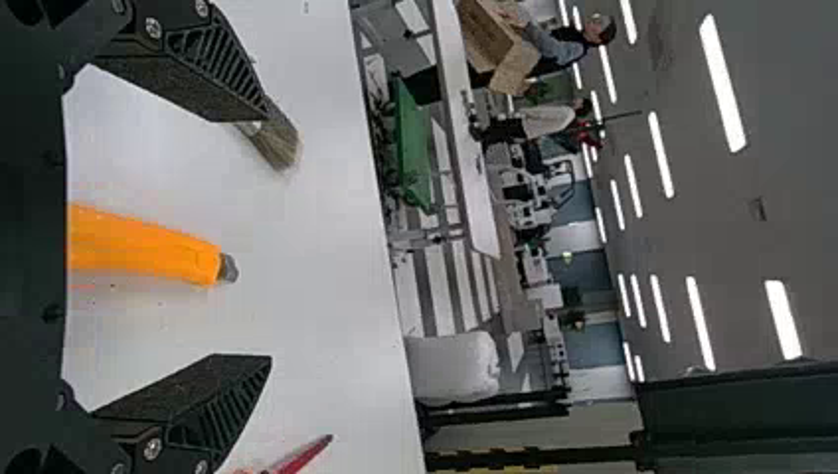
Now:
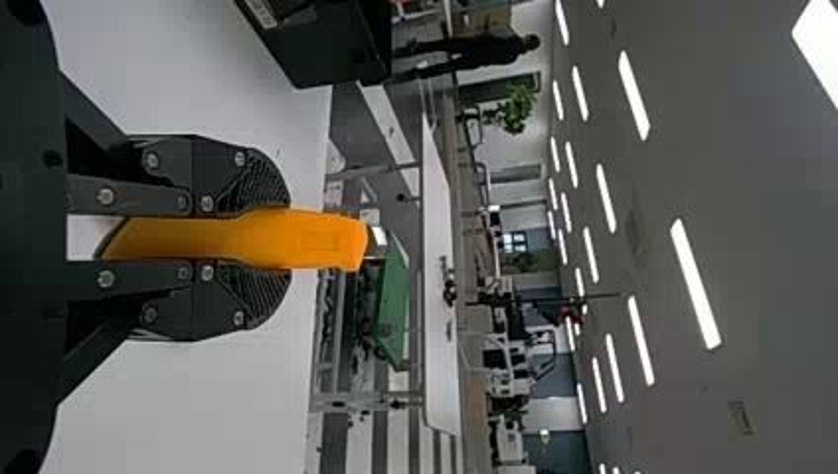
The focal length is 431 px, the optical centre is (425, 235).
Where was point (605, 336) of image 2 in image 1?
[624, 156]
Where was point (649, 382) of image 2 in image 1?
[669, 195]
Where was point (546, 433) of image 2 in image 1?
[568, 254]
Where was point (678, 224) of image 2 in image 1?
[709, 20]
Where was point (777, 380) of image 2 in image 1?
[800, 171]
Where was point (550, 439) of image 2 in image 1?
[572, 259]
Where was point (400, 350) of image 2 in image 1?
[427, 194]
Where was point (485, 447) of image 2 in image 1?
[514, 274]
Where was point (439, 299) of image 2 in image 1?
[466, 134]
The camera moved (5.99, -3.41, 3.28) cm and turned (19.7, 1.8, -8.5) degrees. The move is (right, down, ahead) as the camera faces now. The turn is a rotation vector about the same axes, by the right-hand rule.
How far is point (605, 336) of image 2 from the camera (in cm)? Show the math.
In image 1: (624, 156)
Lens distortion: small
With the camera's turn undone = (624, 156) rotated by (-19.7, -1.8, 8.5) degrees = (608, 335)
Disparity in x = 608 - 605 = 3 px, too small to triangulate
Depth by eye ≈ 837.2 cm
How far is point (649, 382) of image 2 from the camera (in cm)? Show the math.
In image 1: (669, 195)
Lens distortion: small
With the camera's turn undone = (669, 195) rotated by (-19.7, -1.8, 8.5) degrees = (653, 382)
Disparity in x = 653 - 649 = 4 px, too small to triangulate
Depth by eye ≈ 590.3 cm
